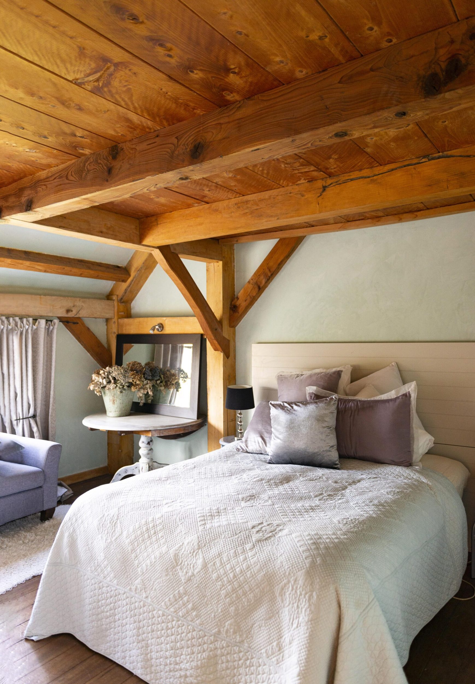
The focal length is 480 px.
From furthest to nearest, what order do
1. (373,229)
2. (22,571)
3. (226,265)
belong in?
(226,265), (373,229), (22,571)

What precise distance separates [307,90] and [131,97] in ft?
2.04

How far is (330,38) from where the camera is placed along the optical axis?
1.34m

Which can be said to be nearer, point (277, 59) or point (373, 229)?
point (277, 59)

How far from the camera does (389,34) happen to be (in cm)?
132

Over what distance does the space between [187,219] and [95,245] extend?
148cm

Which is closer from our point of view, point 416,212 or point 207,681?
point 207,681

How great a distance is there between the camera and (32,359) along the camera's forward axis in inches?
172

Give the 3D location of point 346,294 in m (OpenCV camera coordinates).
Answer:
(0.83, -0.36, 3.62)

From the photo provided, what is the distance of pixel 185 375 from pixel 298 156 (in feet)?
8.28

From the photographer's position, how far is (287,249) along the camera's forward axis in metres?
3.81

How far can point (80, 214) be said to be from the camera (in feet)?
9.91

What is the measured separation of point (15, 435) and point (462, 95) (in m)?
3.98

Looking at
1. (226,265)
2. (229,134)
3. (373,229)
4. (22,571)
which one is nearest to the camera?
(229,134)

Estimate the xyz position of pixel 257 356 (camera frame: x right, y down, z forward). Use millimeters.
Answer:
(165, 121, 4035)

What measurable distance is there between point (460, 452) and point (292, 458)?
1138 millimetres

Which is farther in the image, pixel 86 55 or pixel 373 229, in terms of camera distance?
pixel 373 229

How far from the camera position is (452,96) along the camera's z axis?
131cm

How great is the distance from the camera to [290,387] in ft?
11.4

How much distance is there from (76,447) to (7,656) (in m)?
2.71

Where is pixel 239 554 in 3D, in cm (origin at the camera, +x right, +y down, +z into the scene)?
(1, 80, 181)

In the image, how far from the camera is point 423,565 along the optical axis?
2.08 meters

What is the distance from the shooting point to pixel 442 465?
2881mm
